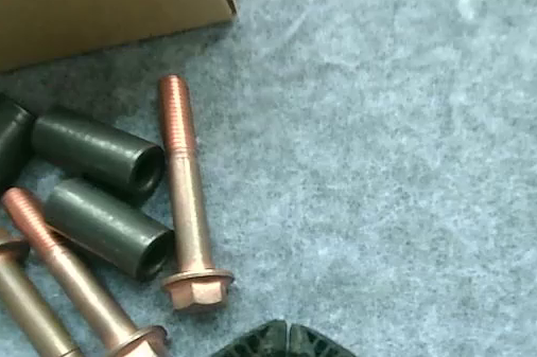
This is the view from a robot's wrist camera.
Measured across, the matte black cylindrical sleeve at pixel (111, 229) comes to 1.6 cm.
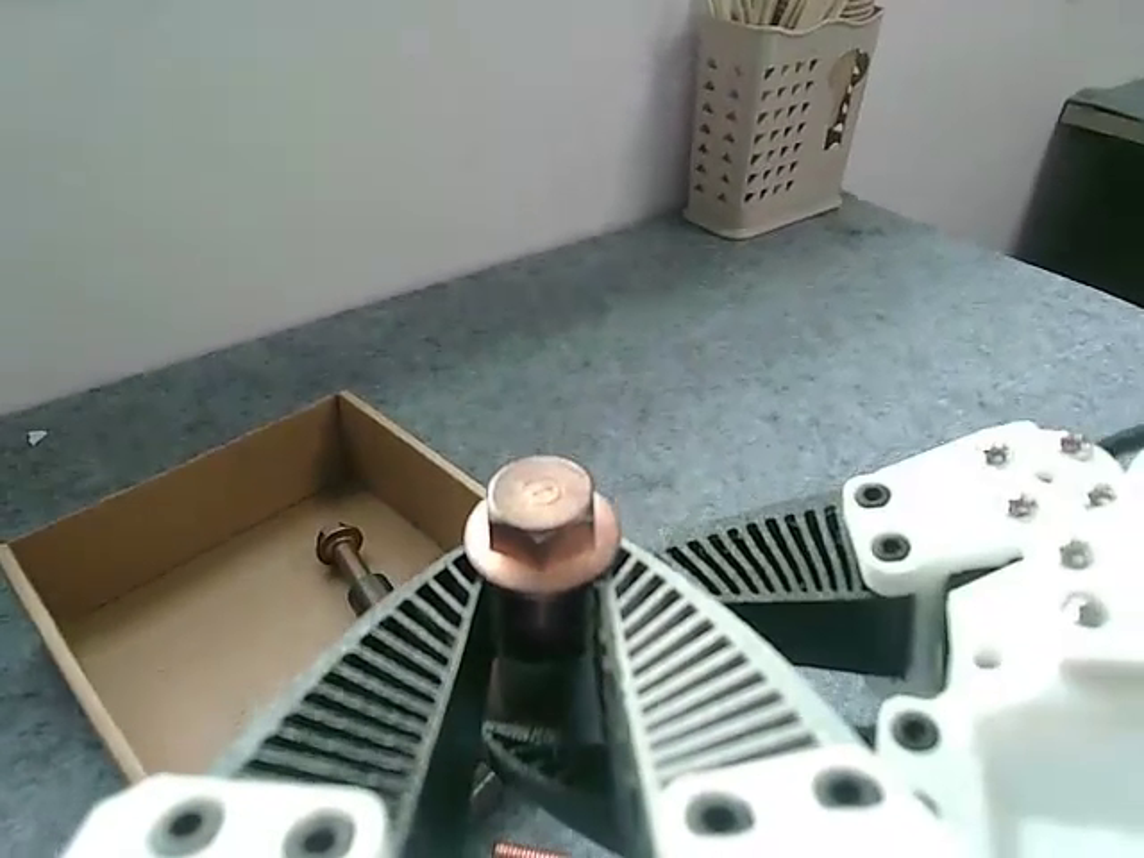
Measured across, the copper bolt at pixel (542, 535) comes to 2.0 cm.
